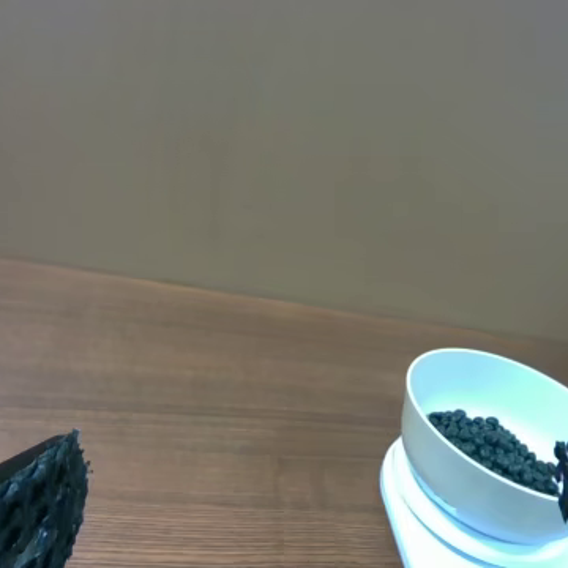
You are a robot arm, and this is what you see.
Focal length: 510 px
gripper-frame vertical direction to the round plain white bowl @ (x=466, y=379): down
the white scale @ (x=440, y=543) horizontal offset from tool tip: 0.072 meters right
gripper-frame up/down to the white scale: 0.238 meters down
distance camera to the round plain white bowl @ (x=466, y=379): 0.444 meters
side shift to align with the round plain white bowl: 0.113 meters right
